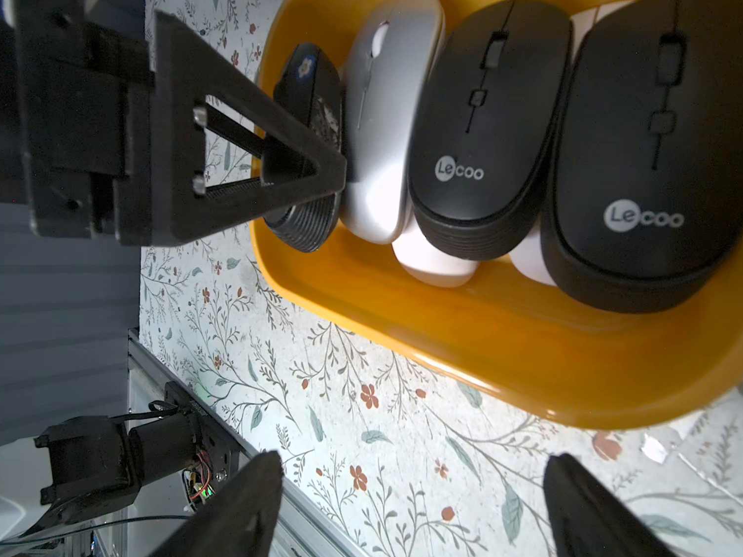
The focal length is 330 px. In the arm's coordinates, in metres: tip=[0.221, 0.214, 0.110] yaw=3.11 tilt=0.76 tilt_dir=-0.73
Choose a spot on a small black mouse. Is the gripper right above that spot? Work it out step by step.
Small black mouse: at (307, 93)
Going straight down, the gripper lands at: (532, 381)
Error right in the image ≈ -0.076 m
Error up in the image ≈ 0.131 m
Image right, in the arm's axes = (cos(yaw), sin(yaw)) = (cos(3.11), sin(3.11)) = (-1.000, 0.032)
Image up, in the arm's axes = (-sin(yaw), cos(yaw)) = (-0.032, -1.000)
Move = error right × image right + error up × image up = -0.076 × (-1.000, 0.032) + 0.131 × (-0.032, -1.000) = (0.072, -0.133) m
Target = tip + move = (0.221, 0.214) + (0.072, -0.133) = (0.293, 0.081) m
Distance to move = √(0.072² + (-0.133)²) = 0.151 m
Lined up (within 0.02 m)? 0.151 ≥ 0.02, so no
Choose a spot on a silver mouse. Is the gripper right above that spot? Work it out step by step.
Silver mouse: at (399, 42)
Going straight down, the gripper lands at: (532, 381)
Error right in the image ≈ -0.040 m
Error up in the image ≈ 0.151 m
Image right, in the arm's axes = (cos(yaw), sin(yaw)) = (cos(3.11), sin(3.11)) = (-1.000, 0.032)
Image up, in the arm's axes = (-sin(yaw), cos(yaw)) = (-0.032, -1.000)
Move = error right × image right + error up × image up = -0.040 × (-1.000, 0.032) + 0.151 × (-0.032, -1.000) = (0.035, -0.152) m
Target = tip + move = (0.221, 0.214) + (0.035, -0.152) = (0.256, 0.062) m
Distance to move = √(0.035² + (-0.152)²) = 0.156 m
Lined up (within 0.02 m)? 0.156 ≥ 0.02, so no
